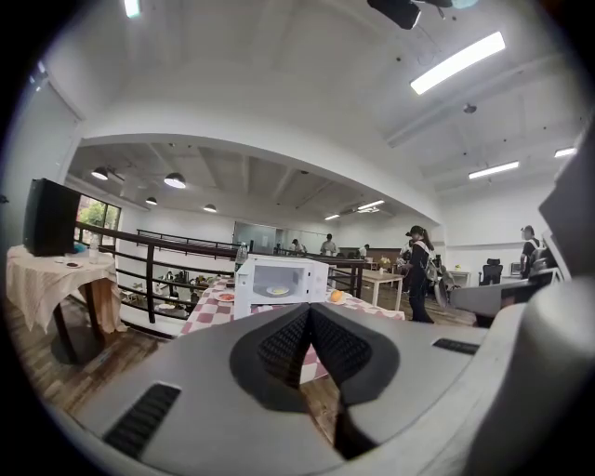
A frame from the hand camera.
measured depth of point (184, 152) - 2.61 m
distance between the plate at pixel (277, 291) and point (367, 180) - 2.23 m
